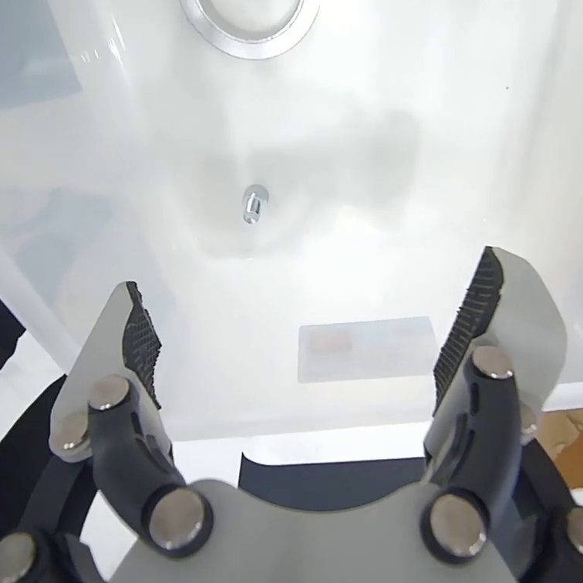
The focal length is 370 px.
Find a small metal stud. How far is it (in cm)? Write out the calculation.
Position in the image: (254, 202)
Edge pixels: (256, 184), (256, 223)
Span in the image = 223 - 184 = 39 px
Actual span ~ 1.9 cm
Distance from the camera = focal length * actual span / span in the image = 370 * 1.9 / 39 = 18.0 cm
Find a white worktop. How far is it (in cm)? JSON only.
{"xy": [463, 107], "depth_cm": 16.0}
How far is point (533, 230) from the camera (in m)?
0.207
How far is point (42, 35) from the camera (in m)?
0.130
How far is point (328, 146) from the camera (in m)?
0.171
